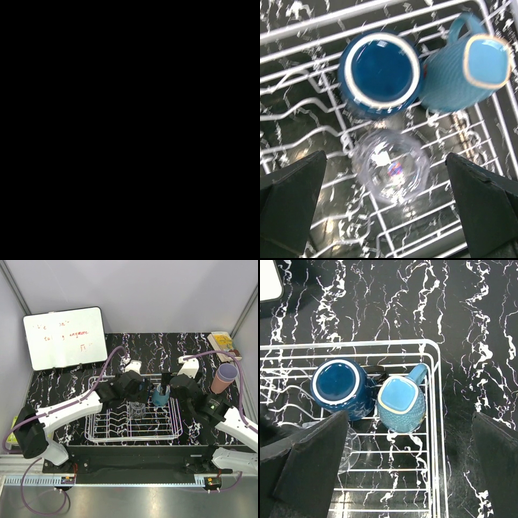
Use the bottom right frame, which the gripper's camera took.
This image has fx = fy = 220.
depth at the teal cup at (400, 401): 29.0 centimetres.
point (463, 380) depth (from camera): 40.9 centimetres.
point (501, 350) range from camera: 41.4 centimetres.
